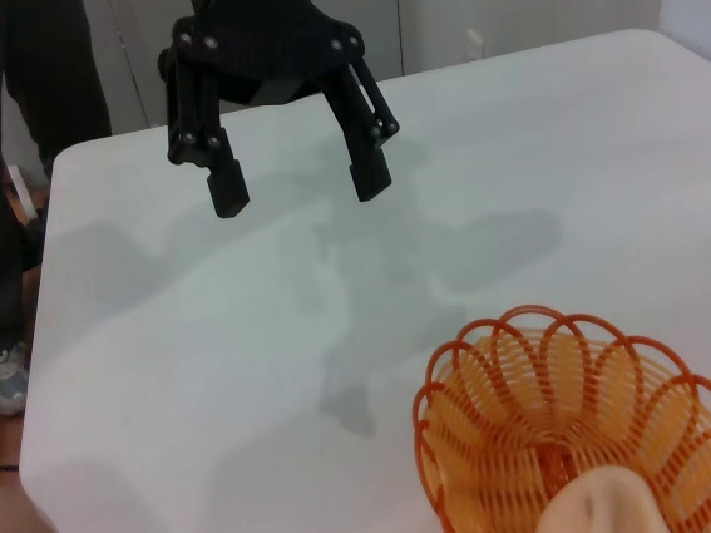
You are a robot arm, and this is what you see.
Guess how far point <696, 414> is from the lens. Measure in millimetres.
329
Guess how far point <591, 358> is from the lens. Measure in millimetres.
366
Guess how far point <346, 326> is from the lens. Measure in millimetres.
475
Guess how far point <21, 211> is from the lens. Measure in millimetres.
1964
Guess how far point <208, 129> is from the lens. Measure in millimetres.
322
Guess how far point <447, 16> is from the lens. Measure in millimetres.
1606
